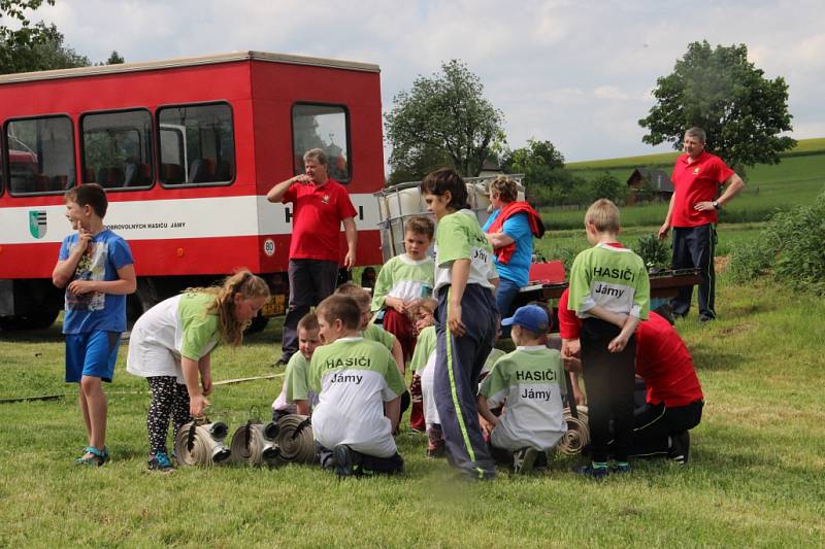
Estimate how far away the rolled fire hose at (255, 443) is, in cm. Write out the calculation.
Endpoints: (230, 444), (278, 444)
Real size ≈ 28.3 cm
Size in the image = 278 - 230 = 48 px
Focal length ≈ 1090 px
Distance = focal length · real size / size in the image = 1090 · 28.3 / 48 = 642.6 cm
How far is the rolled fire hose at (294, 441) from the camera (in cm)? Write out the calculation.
Endpoints: (296, 414), (296, 463)
Real size ≈ 28.7 cm
Size in the image = 463 - 414 = 49 px
Distance = focal length · real size / size in the image = 1090 · 28.7 / 49 = 638.4 cm
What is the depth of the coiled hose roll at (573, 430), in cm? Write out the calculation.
Endpoints: (580, 406), (570, 455)
Real size ≈ 30.6 cm
Size in the image = √((580 - 570)² + (455 - 406)²) = 50 px
Distance = focal length · real size / size in the image = 1090 · 30.6 / 50 = 667.1 cm
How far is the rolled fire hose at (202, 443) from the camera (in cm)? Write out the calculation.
Endpoints: (174, 450), (230, 450)
Real size ≈ 32.2 cm
Size in the image = 230 - 174 = 56 px
Distance = focal length · real size / size in the image = 1090 · 32.2 / 56 = 626.8 cm
